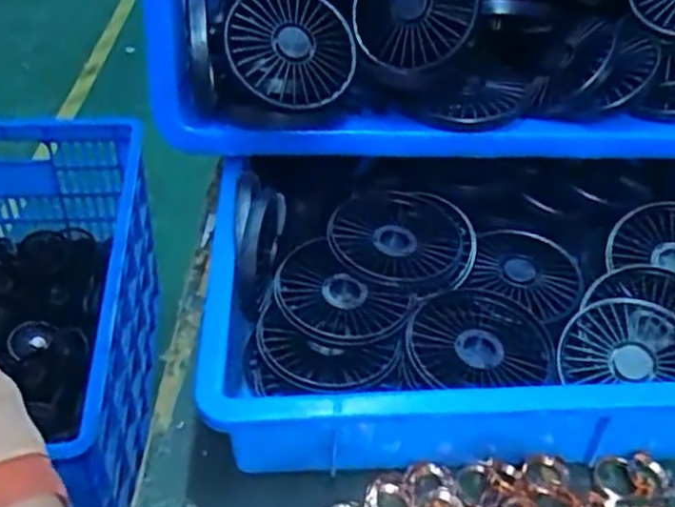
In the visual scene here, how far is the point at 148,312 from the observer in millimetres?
1253

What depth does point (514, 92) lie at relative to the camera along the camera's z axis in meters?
0.50

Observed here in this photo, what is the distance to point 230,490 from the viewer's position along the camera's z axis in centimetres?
40.7

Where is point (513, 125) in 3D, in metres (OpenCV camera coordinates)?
(0.120, -0.087, 0.479)

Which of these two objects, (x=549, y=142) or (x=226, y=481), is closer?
(x=226, y=481)

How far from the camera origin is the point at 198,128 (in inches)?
19.02

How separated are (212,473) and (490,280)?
8.43 inches

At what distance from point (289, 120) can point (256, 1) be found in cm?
7.9

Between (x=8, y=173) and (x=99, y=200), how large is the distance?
6.09 inches

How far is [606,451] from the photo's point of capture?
0.41 metres

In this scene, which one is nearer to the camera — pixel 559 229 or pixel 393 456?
pixel 393 456

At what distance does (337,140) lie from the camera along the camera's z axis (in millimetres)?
482

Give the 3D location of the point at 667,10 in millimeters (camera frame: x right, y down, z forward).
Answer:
(239, -175, 505)

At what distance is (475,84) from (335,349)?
0.698 feet

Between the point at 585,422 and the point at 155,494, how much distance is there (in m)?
0.24

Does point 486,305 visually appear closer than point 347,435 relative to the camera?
No

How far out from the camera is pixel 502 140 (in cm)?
48.3

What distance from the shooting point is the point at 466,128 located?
474mm

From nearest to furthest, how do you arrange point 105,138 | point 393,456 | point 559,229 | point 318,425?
point 318,425, point 393,456, point 559,229, point 105,138

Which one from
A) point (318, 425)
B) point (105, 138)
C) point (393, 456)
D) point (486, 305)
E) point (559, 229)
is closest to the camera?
point (318, 425)

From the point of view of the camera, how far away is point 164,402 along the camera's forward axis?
0.45 m

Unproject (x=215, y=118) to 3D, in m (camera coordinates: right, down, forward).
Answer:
(-0.083, -0.092, 0.483)

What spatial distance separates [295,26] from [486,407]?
263 mm
